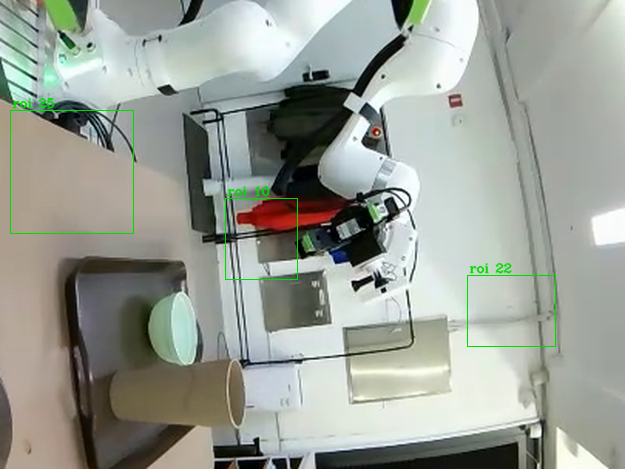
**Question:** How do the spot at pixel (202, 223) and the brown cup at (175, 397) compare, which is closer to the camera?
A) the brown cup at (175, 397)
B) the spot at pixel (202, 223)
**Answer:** A)

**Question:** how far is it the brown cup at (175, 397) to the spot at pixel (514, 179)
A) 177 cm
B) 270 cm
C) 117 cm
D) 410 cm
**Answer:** D)

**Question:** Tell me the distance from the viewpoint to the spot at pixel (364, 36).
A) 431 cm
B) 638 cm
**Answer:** A)

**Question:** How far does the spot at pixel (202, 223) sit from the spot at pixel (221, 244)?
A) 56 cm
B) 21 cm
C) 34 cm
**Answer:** C)

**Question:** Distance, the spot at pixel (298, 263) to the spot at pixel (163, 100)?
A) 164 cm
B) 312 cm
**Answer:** A)

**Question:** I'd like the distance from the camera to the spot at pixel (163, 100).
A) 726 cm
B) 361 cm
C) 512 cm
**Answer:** B)

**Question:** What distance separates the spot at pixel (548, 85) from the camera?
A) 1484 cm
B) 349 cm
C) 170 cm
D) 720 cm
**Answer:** B)

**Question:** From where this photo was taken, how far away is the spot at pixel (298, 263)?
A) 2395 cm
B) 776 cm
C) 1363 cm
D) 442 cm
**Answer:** D)

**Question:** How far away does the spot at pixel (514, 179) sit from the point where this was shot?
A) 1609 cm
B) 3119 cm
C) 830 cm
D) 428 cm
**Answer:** D)

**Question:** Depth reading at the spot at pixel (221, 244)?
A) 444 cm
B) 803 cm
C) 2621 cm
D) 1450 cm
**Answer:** A)

